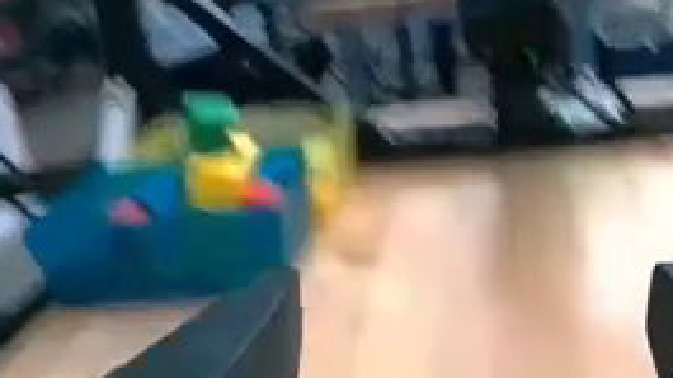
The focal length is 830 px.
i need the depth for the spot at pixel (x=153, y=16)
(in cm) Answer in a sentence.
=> The camera is separated from the spot at pixel (x=153, y=16) by 77.4 centimetres.
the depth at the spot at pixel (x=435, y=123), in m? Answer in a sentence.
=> The range from the camera to the spot at pixel (x=435, y=123) is 0.756 metres.
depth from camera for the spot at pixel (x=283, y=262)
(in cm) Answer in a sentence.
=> The spot at pixel (x=283, y=262) has a depth from the camera of 53.5 centimetres.
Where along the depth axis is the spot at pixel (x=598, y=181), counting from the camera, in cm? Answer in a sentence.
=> Relative to the camera, the spot at pixel (x=598, y=181) sits at a depth of 60.8 centimetres.
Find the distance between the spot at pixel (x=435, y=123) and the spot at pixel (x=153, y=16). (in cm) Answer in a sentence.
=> The straight-line distance between the spot at pixel (x=435, y=123) and the spot at pixel (x=153, y=16) is 28.1 centimetres.
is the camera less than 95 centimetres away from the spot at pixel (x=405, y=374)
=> Yep
